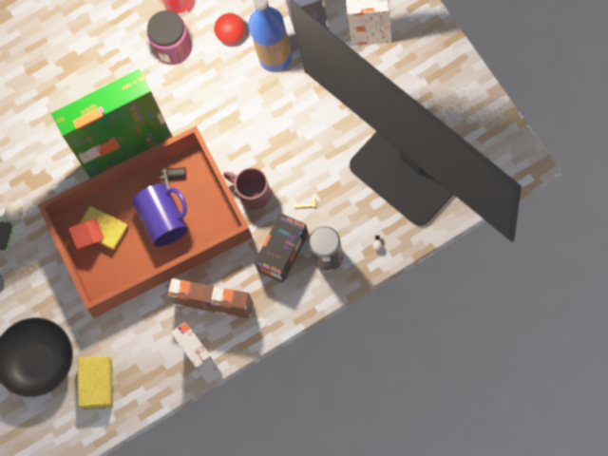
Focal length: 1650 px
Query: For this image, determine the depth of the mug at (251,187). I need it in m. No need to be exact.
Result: 3.6 metres
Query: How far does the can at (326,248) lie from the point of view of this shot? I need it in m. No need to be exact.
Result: 3.4 metres
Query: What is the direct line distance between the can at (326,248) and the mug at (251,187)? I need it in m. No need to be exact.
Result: 0.3 metres
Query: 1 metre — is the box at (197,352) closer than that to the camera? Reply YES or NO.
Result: NO
